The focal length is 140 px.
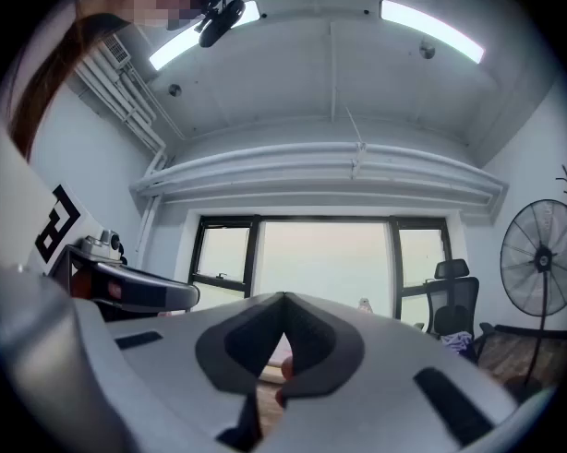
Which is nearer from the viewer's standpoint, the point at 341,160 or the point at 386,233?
the point at 341,160

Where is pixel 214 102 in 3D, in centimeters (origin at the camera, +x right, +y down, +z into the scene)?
(-104.6, -186.0, 155.2)

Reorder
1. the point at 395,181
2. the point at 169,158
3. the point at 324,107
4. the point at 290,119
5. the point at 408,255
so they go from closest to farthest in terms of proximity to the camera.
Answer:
the point at 395,181
the point at 408,255
the point at 324,107
the point at 290,119
the point at 169,158

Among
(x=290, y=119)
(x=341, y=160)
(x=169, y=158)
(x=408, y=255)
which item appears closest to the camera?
(x=341, y=160)

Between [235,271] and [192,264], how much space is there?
0.69 m

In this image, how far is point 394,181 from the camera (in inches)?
47.16

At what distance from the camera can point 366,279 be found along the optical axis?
136.8cm

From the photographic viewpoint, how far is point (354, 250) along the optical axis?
1.50 meters

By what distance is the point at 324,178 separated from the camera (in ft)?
4.36

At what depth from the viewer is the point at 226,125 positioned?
1.96m

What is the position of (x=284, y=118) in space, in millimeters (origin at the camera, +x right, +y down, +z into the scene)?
(16, -1650, 1804)

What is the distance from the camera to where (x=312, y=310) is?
3.02 inches

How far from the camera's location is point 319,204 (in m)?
1.38

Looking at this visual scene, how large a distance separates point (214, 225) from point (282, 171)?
1.29m

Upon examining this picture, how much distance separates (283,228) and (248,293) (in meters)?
0.89

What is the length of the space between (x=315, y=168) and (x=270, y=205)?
1.997 ft

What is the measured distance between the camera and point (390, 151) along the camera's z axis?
0.86 metres

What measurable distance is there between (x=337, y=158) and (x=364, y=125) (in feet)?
3.85

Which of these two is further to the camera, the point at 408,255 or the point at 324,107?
the point at 324,107

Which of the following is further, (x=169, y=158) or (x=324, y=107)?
(x=169, y=158)

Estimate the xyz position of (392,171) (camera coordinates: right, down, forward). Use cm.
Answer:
(100.0, -50.6, 102.3)

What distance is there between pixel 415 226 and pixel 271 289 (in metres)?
1.95

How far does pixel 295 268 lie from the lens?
61.94 inches
